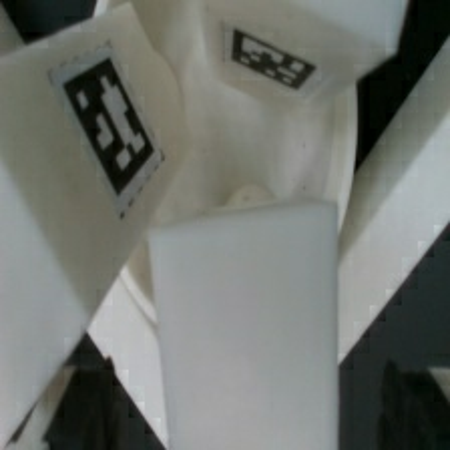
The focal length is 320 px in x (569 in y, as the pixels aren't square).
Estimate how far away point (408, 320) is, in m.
0.160
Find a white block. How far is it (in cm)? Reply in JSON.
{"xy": [248, 300], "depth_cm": 6.0}
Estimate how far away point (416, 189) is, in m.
0.117
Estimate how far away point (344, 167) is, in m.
0.118
